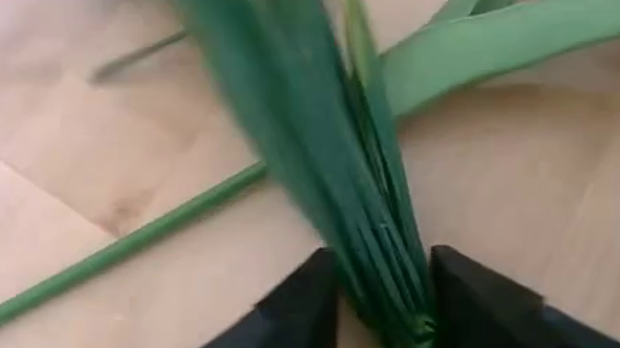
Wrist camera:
Range to the point at 583,195? (Unit: centimetres) Return JSON. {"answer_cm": 10.8}
Camera distance of the point at 275,112? (Unit: centimetres) Return JSON. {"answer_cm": 10.8}
Checking: how far is the point at 297,229 from my camera right now? (Unit: centimetres) Return JSON. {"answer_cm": 11.5}
Camera distance of the point at 90,20? (Unit: centimetres) Return JSON. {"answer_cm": 14.4}
Along the viewing direction, how far away is the point at 266,267? (Unit: centimetres) Return JSON. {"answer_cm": 11.3}
How far apart, point to point, are the point at 275,112 and the point at 297,229? (Unit: centimetres) Return JSON. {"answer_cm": 2.9}
the depth at the point at 90,262? (Unit: centimetres) Return JSON. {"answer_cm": 11.7}
